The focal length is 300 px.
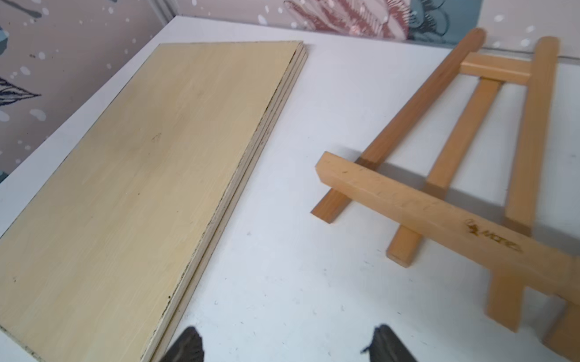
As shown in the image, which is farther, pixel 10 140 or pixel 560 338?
pixel 10 140

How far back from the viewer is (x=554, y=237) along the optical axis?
245 millimetres

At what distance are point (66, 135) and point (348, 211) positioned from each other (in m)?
0.519

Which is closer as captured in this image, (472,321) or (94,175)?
(472,321)

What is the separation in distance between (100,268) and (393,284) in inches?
12.10

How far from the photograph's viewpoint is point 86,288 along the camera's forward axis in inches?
12.70

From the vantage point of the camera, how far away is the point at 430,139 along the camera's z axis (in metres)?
0.321

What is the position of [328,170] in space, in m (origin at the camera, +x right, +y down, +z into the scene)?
(0.036, -0.010, 0.278)

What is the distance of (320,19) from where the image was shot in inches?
19.80

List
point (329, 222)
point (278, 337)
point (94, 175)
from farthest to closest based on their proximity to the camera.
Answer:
point (94, 175)
point (329, 222)
point (278, 337)

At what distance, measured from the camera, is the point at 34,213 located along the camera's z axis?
1.347 feet

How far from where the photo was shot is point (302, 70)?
44.0 cm

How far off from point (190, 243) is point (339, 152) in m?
0.188

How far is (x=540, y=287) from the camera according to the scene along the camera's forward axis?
20.3 cm

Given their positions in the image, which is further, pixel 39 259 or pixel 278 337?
pixel 39 259

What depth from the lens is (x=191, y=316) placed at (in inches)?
11.57

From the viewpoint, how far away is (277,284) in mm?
286

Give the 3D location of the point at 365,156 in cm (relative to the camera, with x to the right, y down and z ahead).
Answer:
(7.7, -2.4, 30.5)

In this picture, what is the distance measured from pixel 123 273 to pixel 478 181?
36.8 cm

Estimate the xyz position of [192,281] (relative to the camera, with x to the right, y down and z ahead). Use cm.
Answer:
(-10.0, 9.5, 30.5)

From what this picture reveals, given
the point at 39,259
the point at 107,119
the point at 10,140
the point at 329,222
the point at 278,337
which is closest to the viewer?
the point at 278,337

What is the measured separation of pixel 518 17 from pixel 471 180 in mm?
217

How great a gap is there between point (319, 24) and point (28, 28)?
518 mm
